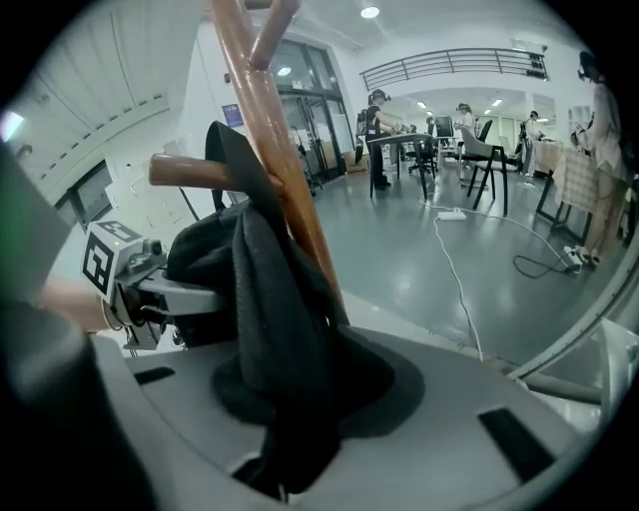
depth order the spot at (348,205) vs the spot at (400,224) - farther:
The spot at (348,205)
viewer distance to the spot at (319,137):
344 centimetres
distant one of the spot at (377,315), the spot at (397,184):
The spot at (397,184)
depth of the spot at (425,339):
47 centimetres
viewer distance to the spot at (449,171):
224 centimetres
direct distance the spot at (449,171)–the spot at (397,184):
143 centimetres
